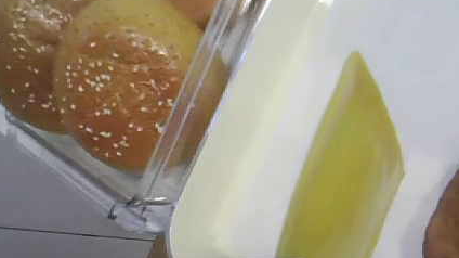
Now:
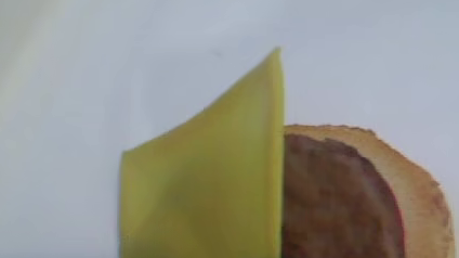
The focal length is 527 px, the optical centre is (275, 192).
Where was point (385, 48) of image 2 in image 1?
out of view
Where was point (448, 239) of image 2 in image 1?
out of view
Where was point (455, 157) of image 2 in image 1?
out of view
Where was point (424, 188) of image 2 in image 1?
out of view
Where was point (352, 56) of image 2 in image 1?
out of view
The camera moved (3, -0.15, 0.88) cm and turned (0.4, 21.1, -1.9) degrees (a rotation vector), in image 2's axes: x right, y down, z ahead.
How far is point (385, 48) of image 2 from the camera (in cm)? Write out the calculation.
In image 1: out of view, so can't triangulate
Estimated depth ≈ 21.4 cm
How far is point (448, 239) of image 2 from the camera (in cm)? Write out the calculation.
In image 1: out of view, so can't triangulate
Estimated depth ≈ 18.0 cm
